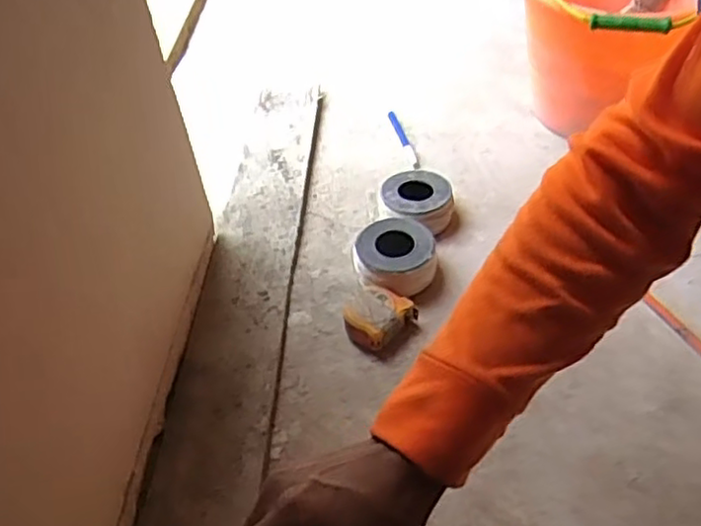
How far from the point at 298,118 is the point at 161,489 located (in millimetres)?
584

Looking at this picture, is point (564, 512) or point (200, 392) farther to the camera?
point (200, 392)

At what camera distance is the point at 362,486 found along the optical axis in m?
0.38

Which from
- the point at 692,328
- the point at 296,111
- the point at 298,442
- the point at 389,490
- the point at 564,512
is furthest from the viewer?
the point at 296,111

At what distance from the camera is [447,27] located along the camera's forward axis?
173.3 cm

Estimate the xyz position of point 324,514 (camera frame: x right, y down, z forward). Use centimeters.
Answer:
(-1.4, 13.6, 37.3)

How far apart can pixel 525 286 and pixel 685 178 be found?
10.6 cm

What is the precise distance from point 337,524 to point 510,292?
16.7 centimetres

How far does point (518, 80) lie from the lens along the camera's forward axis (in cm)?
99.3

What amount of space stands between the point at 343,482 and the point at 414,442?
4.7 centimetres

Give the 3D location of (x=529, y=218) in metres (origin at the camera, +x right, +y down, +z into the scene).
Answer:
(0.110, -0.028, 0.425)

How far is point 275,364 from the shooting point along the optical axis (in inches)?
27.12

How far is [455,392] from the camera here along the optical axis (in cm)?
40.3

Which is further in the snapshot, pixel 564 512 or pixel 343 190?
pixel 343 190

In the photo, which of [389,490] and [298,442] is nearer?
[389,490]

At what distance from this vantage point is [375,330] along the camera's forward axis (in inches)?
27.15

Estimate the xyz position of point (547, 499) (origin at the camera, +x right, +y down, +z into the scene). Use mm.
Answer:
(167, 200, 586)

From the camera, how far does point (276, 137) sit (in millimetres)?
945

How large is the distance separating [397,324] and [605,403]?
213 millimetres

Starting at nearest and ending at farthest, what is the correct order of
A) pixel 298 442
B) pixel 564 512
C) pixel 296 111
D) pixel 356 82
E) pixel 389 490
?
1. pixel 389 490
2. pixel 564 512
3. pixel 298 442
4. pixel 296 111
5. pixel 356 82

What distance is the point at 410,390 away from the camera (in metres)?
0.42

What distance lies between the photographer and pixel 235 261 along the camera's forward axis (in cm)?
79.3

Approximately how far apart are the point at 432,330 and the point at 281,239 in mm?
211
